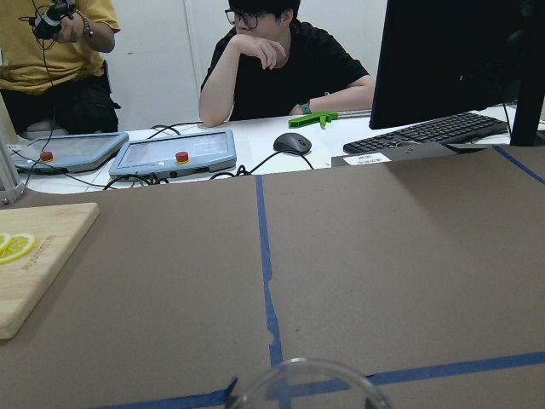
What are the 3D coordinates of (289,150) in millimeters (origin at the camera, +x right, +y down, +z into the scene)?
(42, -134, 1000)

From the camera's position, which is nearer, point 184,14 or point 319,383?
point 319,383

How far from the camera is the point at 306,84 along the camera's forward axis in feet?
4.328

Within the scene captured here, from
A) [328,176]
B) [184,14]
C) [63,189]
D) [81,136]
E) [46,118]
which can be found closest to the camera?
[328,176]

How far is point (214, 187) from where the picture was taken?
2.015 ft

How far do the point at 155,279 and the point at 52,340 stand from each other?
0.108m

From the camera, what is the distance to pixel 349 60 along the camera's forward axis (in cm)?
131.1

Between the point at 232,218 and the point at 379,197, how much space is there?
207 millimetres

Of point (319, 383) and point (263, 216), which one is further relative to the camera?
point (263, 216)

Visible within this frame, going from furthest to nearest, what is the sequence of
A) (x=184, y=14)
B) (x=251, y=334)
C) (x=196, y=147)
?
(x=184, y=14), (x=196, y=147), (x=251, y=334)

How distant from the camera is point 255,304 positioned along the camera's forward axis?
37.8cm

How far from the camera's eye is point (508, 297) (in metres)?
0.363

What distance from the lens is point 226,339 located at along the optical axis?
34.2cm

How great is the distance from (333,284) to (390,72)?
406 mm

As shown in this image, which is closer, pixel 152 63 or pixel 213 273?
pixel 213 273

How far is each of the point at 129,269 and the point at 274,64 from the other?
2.998ft

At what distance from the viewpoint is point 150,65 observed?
2.331 m

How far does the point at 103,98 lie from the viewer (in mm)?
1466

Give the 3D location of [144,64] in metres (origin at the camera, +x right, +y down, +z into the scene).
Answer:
(-0.763, -0.820, 2.325)

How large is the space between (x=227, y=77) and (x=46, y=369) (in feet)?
3.314

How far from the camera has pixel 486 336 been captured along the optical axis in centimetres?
32.4

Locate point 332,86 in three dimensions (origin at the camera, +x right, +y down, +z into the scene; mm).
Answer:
(199, -393, 1326)

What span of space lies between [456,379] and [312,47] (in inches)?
46.72
